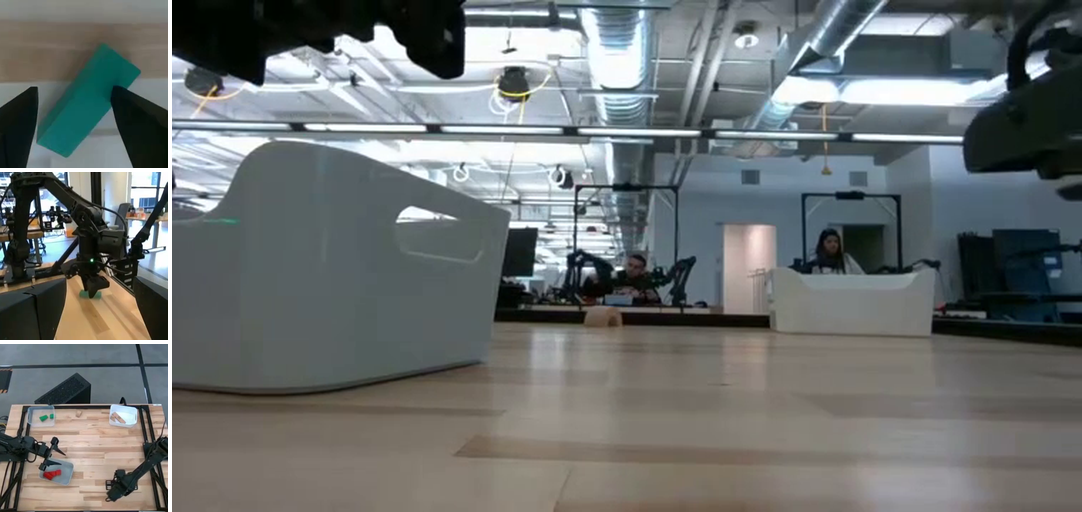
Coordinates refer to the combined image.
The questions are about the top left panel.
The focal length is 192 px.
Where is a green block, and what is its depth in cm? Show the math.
Location: (88, 103)
Edge pixels: (50, 149), (121, 56)
Size in pixels = sqrt((121 - 50)^2 + (149 - 56)^2) = 117 px
Physical size: about 7.0 cm
Distance from the camera = focal length * physical size / size in pixels = 192 * 7.0 / 117 = 11.5 cm
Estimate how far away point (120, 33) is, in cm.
10.9
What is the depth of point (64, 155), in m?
0.120
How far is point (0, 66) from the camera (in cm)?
11.4
